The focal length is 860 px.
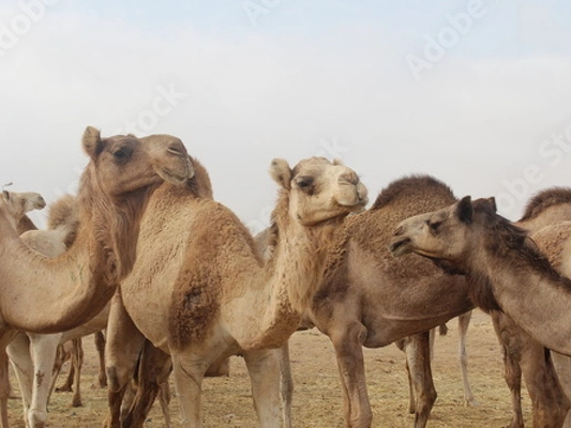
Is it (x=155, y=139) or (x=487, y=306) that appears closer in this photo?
(x=155, y=139)

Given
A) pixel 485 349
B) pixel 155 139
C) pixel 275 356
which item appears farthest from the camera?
pixel 485 349

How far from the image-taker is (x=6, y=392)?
28.8ft

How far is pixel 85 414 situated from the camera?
11.3 metres

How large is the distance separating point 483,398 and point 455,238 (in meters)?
6.52

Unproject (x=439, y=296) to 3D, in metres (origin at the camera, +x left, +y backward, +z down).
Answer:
(-1.45, -8.13, 0.78)

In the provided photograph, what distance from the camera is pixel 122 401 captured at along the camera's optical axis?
7.97 m

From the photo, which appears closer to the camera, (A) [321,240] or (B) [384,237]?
(A) [321,240]

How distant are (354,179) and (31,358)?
5543 mm

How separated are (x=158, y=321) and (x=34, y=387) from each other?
2148mm

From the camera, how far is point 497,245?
6.66 metres

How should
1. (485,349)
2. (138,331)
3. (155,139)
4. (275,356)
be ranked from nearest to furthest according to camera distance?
(155,139), (275,356), (138,331), (485,349)

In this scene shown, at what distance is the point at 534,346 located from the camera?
7.63 metres

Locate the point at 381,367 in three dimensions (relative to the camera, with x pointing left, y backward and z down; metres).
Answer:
(-1.88, -16.80, 2.99)

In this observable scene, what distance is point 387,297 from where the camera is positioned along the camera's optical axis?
819cm

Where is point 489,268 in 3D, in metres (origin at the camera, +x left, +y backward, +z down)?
(-1.58, -6.69, 0.42)

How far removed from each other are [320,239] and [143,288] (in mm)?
2120

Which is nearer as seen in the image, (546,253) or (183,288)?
(183,288)

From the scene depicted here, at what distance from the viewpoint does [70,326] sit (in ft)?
17.1

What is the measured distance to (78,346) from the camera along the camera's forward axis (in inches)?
511

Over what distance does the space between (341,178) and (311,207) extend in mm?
306

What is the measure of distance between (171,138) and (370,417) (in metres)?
3.51

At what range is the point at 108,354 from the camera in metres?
7.76
